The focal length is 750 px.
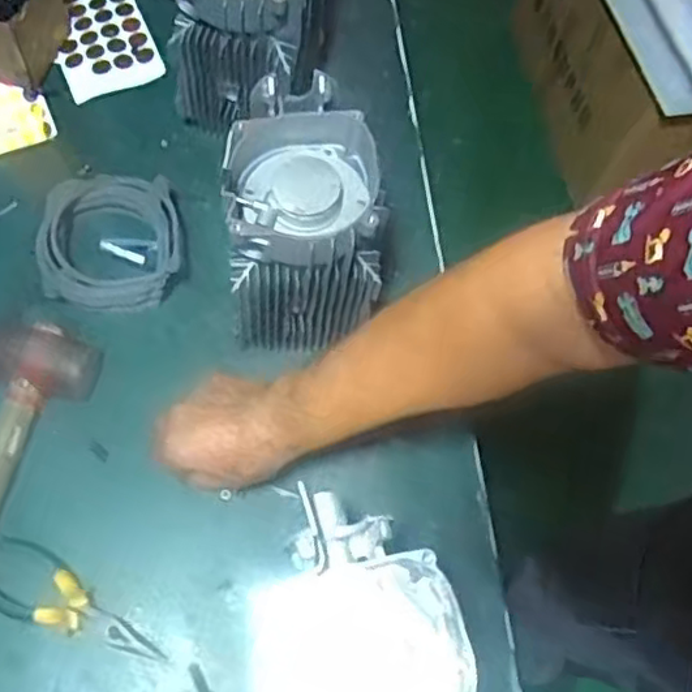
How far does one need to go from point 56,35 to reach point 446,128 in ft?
3.54

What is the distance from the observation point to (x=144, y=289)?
667 millimetres

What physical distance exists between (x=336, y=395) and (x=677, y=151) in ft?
4.09

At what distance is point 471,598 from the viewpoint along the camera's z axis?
2.159 ft

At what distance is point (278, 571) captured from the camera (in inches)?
25.27

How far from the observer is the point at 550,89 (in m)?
1.62

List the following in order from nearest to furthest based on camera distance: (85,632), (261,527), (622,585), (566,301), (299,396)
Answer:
(566,301) < (299,396) < (85,632) < (261,527) < (622,585)

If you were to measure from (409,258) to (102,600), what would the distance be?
0.41m

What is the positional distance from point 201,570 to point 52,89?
518 mm

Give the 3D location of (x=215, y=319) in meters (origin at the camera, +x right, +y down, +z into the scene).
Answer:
(-0.125, -0.026, 0.717)

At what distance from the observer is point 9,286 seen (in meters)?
0.69

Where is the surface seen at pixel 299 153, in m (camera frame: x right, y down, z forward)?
(-0.036, -0.147, 0.560)

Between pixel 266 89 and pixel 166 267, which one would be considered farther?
pixel 166 267

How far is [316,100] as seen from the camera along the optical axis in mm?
559

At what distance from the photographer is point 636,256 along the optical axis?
317 millimetres

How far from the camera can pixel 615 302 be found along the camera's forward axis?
33.6cm

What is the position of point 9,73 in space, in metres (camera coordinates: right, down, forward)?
(-0.359, -0.290, 0.765)

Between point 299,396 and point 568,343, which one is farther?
point 299,396

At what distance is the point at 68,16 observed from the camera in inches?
32.25

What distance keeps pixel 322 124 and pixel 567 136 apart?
1189 mm

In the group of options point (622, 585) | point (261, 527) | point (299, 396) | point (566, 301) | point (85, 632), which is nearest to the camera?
point (566, 301)

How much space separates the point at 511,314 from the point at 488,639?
359mm
